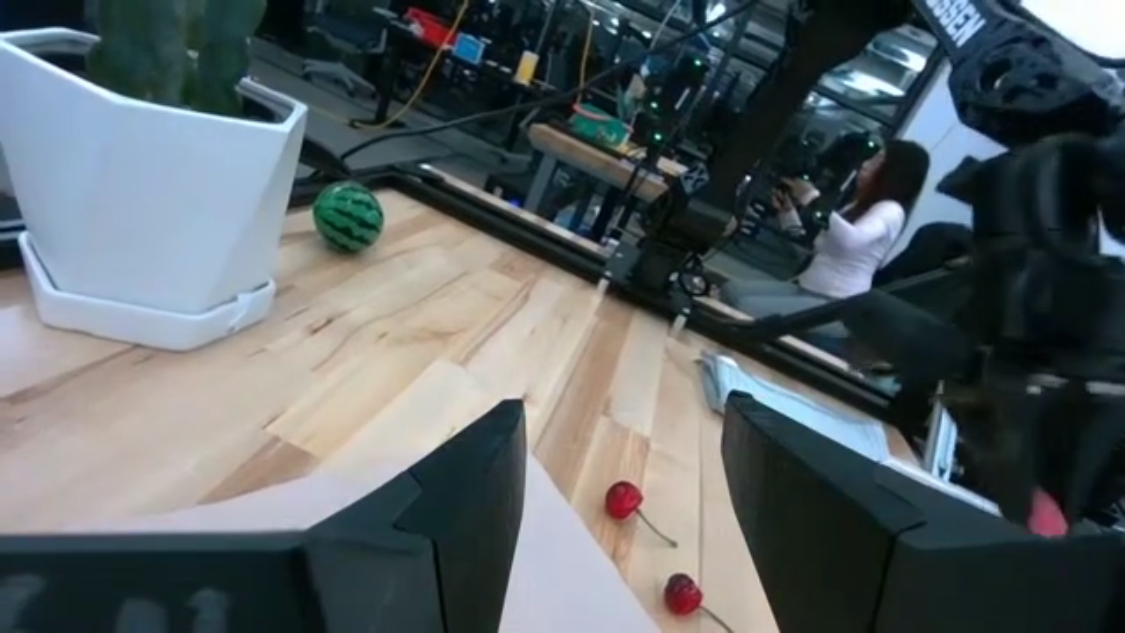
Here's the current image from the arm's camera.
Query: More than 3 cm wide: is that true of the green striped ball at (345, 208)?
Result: yes
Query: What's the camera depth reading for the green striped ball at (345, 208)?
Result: 50.7 cm
